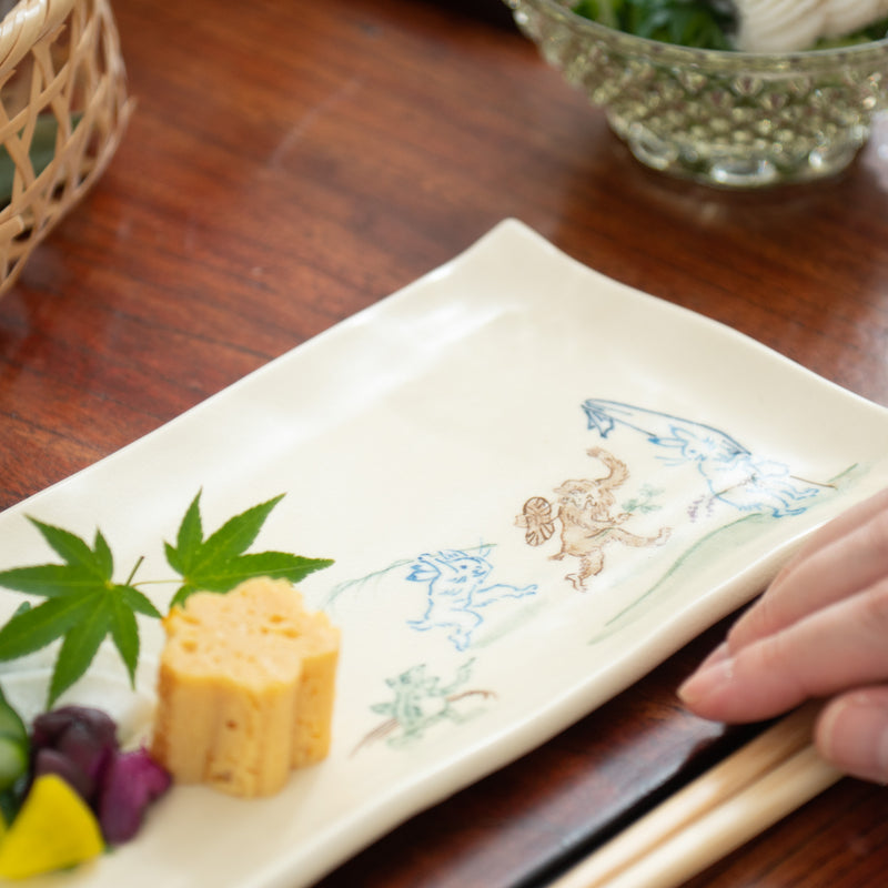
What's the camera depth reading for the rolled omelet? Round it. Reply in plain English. Around 30 cm.
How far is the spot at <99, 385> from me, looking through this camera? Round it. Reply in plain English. It's 43 cm away.
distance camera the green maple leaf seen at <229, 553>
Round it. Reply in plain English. Looks like 34 cm.
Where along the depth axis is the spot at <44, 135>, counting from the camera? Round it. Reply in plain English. Looks like 46 cm.
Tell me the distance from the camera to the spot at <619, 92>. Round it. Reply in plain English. 48 cm, roughly.
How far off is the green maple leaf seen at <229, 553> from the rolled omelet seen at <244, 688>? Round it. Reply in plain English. The distance is about 4 cm.
